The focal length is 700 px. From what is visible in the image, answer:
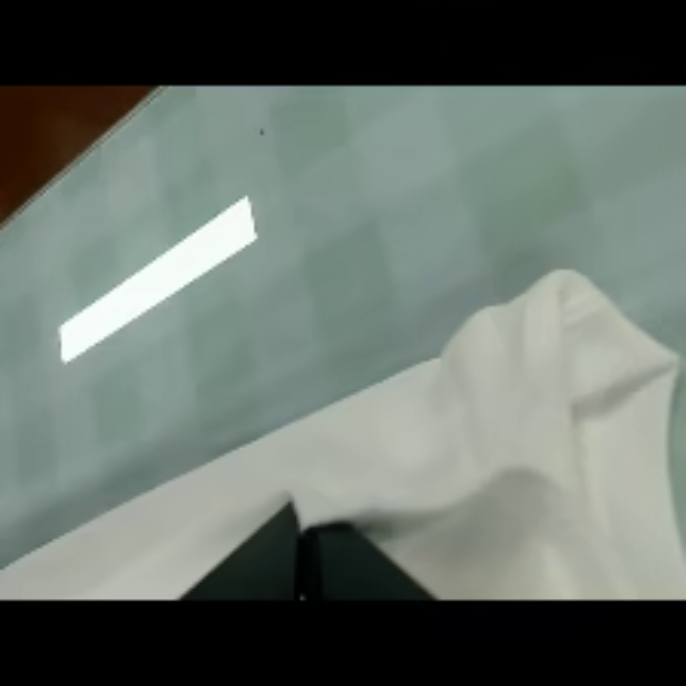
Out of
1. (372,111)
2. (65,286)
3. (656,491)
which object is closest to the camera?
(656,491)

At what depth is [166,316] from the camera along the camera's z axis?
366 millimetres

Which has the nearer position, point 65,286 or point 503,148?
point 503,148

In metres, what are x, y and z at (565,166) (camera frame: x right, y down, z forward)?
(0.094, -0.075, 0.247)

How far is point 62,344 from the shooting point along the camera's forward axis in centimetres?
42.3

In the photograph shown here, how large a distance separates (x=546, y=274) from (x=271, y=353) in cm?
12.5

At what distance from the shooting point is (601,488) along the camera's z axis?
22.1 centimetres

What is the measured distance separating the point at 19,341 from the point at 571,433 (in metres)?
0.356

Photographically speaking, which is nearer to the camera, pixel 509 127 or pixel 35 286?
pixel 509 127

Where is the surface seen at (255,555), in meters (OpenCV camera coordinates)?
(-0.009, 0.038, 0.152)

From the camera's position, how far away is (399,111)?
29.5 centimetres

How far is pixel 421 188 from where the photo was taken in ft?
0.926

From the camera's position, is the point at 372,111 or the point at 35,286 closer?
the point at 372,111

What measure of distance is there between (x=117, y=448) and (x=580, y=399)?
0.794 ft

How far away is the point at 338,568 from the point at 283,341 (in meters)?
0.179

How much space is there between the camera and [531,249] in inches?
9.85

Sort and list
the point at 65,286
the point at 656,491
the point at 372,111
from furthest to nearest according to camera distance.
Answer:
1. the point at 65,286
2. the point at 372,111
3. the point at 656,491

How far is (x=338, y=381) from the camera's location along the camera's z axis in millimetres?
294

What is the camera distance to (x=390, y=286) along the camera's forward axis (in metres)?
0.284

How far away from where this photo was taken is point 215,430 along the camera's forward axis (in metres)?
0.333

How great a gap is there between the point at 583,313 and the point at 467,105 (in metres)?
0.100

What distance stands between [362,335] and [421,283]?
3.2cm

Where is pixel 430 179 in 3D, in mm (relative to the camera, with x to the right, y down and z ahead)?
(53, -81, 281)
